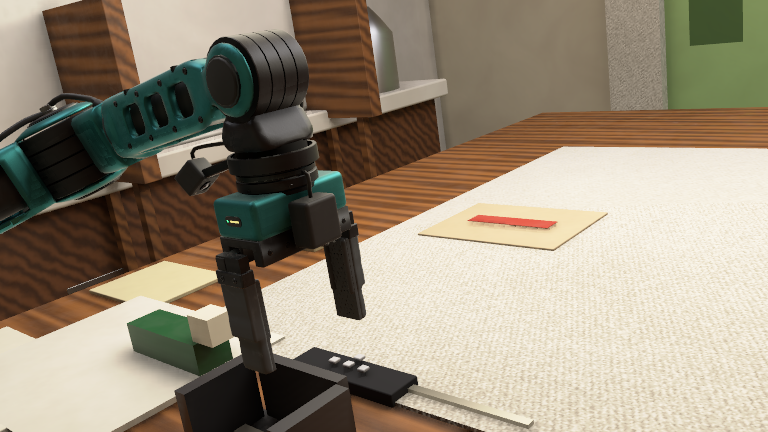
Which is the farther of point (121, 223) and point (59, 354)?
point (121, 223)

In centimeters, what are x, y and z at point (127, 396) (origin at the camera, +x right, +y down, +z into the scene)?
(-33.1, 23.3, 92.0)

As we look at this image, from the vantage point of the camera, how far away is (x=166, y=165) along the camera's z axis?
2034 millimetres

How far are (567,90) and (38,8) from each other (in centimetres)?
258.7

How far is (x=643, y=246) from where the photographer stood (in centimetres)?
118.6

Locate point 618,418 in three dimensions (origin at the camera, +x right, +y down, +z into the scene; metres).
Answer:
(0.239, 0.207, 0.728)

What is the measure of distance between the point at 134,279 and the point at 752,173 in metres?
1.29

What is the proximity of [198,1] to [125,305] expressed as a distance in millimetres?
1242

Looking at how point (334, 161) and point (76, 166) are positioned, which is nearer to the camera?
point (76, 166)

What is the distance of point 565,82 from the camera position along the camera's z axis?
3.65m

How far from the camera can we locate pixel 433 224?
1.48 metres

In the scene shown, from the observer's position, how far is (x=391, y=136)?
2.84m

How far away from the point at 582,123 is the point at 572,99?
134.9cm

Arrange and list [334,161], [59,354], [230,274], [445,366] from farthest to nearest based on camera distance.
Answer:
[334,161] → [59,354] → [445,366] → [230,274]

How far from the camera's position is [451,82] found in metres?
4.12

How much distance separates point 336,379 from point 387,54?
220.7cm

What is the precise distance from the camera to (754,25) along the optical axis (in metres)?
2.94

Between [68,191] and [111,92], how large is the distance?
3.706 feet

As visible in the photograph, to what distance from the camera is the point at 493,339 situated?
3.076ft

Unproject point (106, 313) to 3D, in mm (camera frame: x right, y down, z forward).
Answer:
(-479, 168, 1231)

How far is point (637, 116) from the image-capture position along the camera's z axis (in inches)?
92.76

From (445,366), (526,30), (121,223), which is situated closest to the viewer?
(445,366)

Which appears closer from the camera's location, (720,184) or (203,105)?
(203,105)
